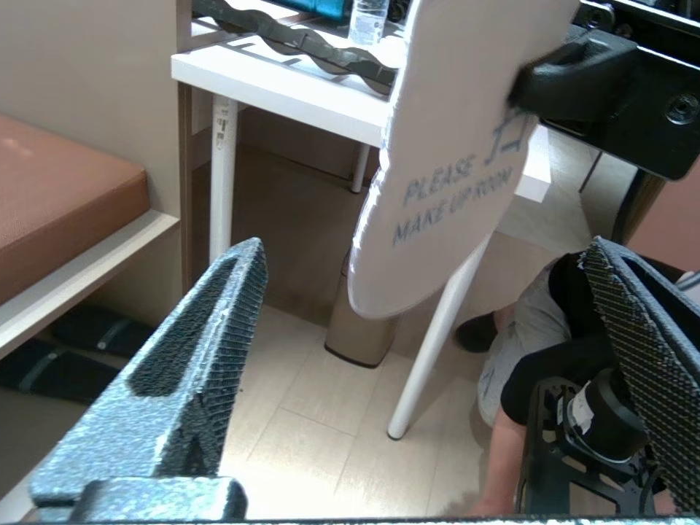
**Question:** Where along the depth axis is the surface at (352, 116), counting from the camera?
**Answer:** about 0.668 meters

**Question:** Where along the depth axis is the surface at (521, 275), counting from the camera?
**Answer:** about 1.786 meters

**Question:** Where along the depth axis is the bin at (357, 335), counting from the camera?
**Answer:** about 1.220 meters

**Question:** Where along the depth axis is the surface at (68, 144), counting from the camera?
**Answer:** about 0.876 meters

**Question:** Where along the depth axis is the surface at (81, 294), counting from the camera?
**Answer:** about 0.725 meters

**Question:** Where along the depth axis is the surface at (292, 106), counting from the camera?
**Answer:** about 0.695 meters

